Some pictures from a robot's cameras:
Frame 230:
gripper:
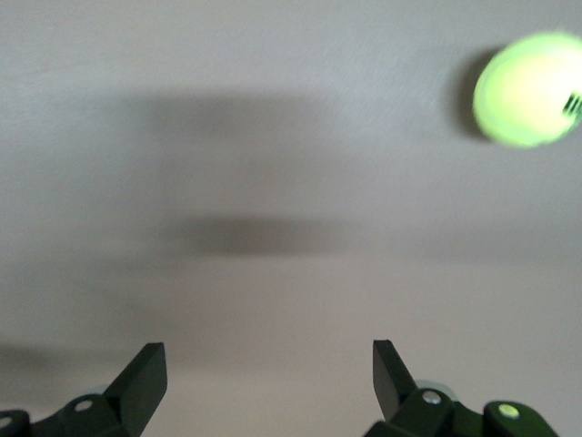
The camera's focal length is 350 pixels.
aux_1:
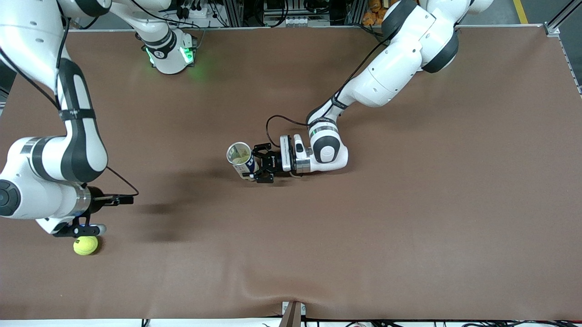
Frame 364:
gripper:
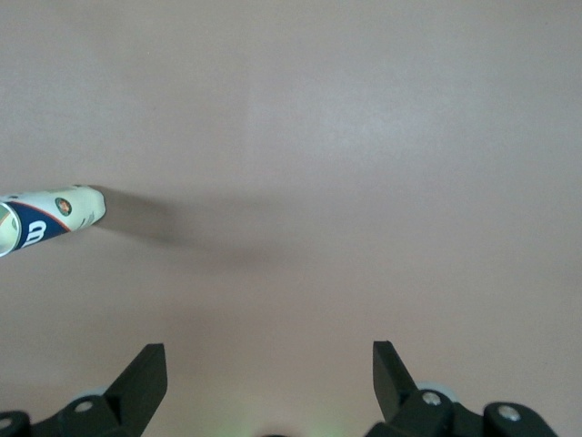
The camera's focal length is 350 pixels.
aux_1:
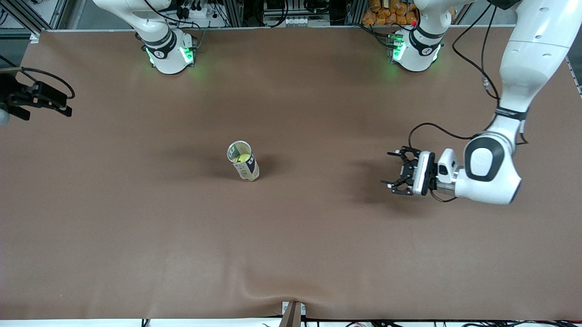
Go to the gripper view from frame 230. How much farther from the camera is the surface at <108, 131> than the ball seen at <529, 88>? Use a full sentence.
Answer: The surface at <108, 131> sits deeper in the scene than the ball seen at <529, 88>, by 7.0 cm.
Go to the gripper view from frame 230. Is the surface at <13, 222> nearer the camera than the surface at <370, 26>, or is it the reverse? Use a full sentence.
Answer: Comparing the surface at <13, 222> and the surface at <370, 26>, the smaller distance from the camera belongs to the surface at <370, 26>.
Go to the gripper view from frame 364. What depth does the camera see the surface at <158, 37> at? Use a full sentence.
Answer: Seen from the camera, the surface at <158, 37> lies at a depth of 56.9 cm.
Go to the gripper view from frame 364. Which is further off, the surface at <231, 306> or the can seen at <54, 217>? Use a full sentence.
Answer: Of the surface at <231, 306> and the can seen at <54, 217>, the one farther from the camera is the surface at <231, 306>.
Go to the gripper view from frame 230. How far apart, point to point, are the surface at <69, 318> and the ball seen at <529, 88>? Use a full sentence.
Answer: As the crow flies, the surface at <69, 318> to the ball seen at <529, 88> is 40.5 cm.
